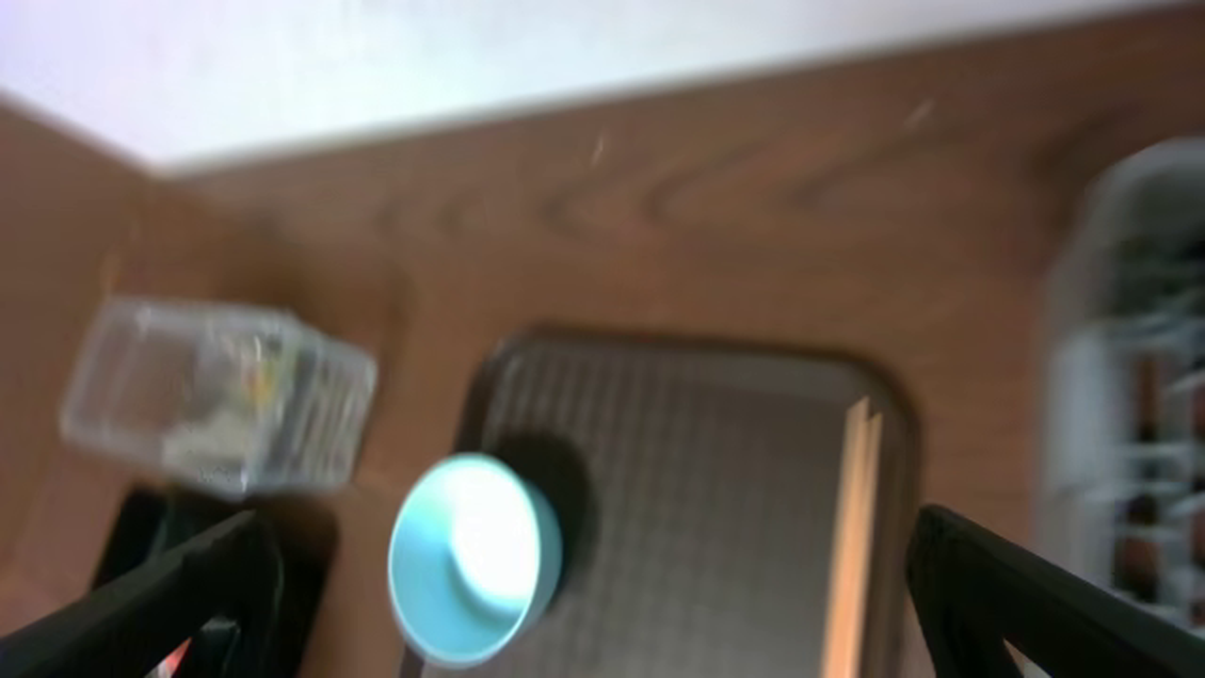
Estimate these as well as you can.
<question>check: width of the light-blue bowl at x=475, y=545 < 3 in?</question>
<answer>no</answer>
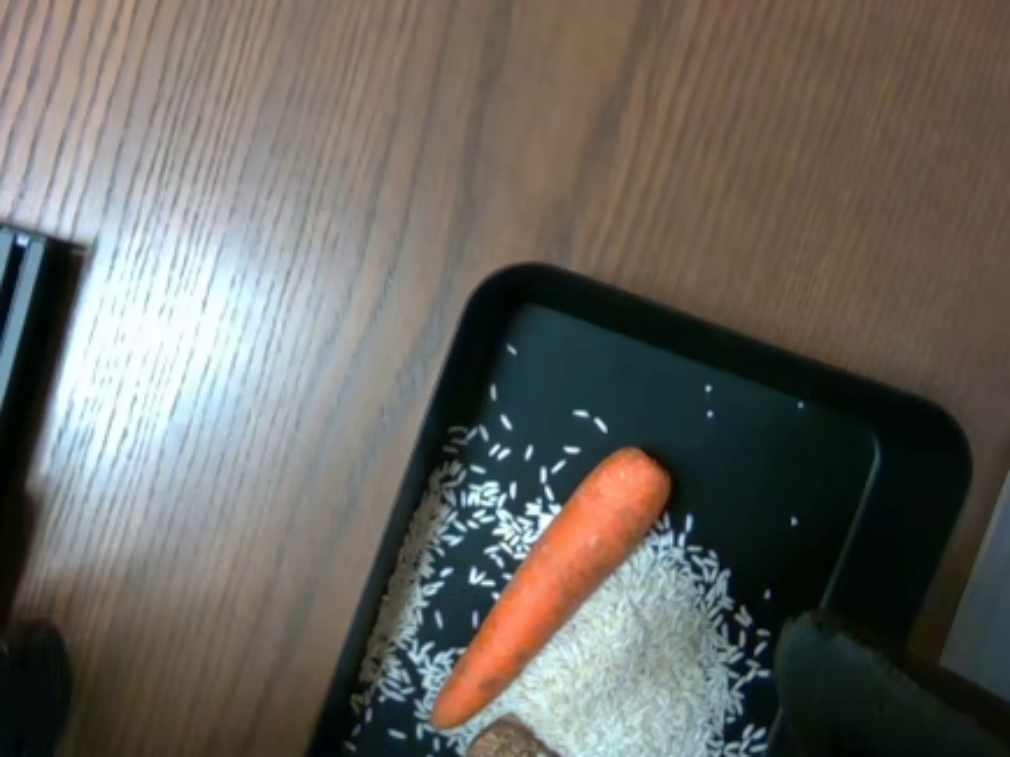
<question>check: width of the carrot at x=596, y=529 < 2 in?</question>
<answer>yes</answer>
